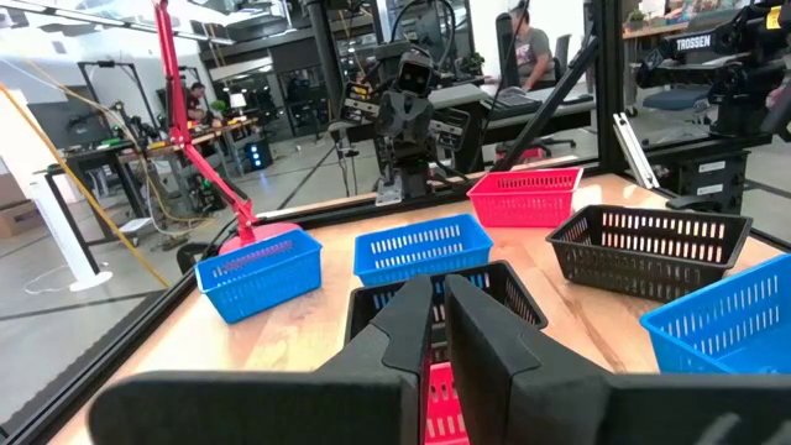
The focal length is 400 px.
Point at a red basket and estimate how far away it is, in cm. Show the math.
Position in the image: (520, 198)
Edges: (473, 201), (571, 197)
Size in the image = sqrt((571 - 473)^2 + (201 - 197)^2) = 98 px
True size: about 13.6 cm
Depth = focal length * true size / size in the image = 400 * 13.6 / 98 = 55.5 cm
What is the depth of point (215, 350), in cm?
44.3
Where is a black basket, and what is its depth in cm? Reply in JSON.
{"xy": [671, 239], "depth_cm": 42.0}
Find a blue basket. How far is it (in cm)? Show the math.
Position in the image: (251, 278)
Edges: (207, 295), (319, 256)
Size in the image = sqrt((319 - 207)^2 + (295 - 256)^2) = 119 px
True size: about 13.7 cm
Depth = focal length * true size / size in the image = 400 * 13.7 / 119 = 46.1 cm
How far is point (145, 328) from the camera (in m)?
0.496
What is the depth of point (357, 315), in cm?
36.9
